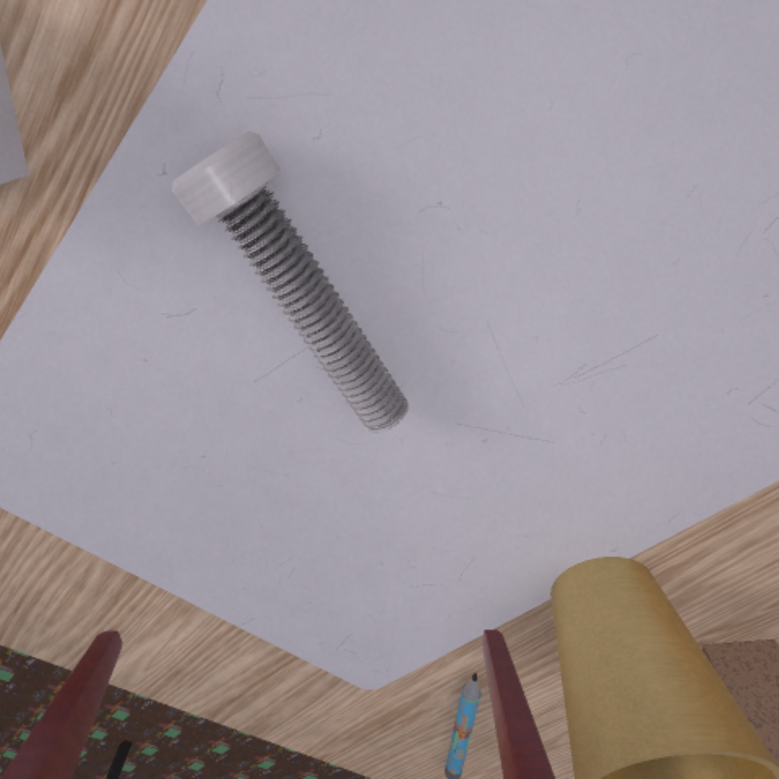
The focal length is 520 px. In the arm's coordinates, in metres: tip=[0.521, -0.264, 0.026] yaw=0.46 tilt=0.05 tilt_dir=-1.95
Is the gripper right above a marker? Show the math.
Marker: pixel (463, 727)
Where the gripper would land: (343, 388)
Gap right in the picture ≈ 0.075 m
Gap up in the picture ≈ -0.284 m
Picture right, in the arm's axes = (cos(yaw), sin(yaw)) = (cos(0.46), sin(0.46)) = (0.896, 0.444)
Picture up, in the arm's axes = (-sin(yaw), cos(yaw)) = (-0.444, 0.896)
Move = gap right · picture right + gap up · picture up = 0.075 · (0.896, 0.444) + (-0.284) · (-0.444, 0.896) = (0.193, -0.221) m
Target = tip + move = (0.521, -0.264) + (0.193, -0.221) = (0.714, -0.485) m
Length of the move = √(0.193² + (-0.221)²) = 0.293 m
Lined up (within 0.02 m)? 0.293 ≥ 0.02, so no
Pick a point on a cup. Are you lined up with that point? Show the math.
Cup: pixel (643, 684)
Where the gripper would land: (343, 388)
Gap right in the picture ≈ 0.125 m
Gap up in the picture ≈ -0.109 m
Picture right, in the arm's axes = (cos(yaw), sin(yaw)) = (cos(0.46), sin(0.46)) = (0.896, 0.444)
Picture up, in the arm's axes = (-sin(yaw), cos(yaw)) = (-0.444, 0.896)
Move = gap right · picture right + gap up · picture up = 0.125 · (0.896, 0.444) + (-0.109) · (-0.444, 0.896) = (0.160, -0.042) m
Target = tip + move = (0.521, -0.264) + (0.160, -0.042) = (0.681, -0.306) m
Length of the move = √(0.160² + (-0.042)²) = 0.165 m
Lined up (within 0.02 m)? 0.165 ≥ 0.02, so no
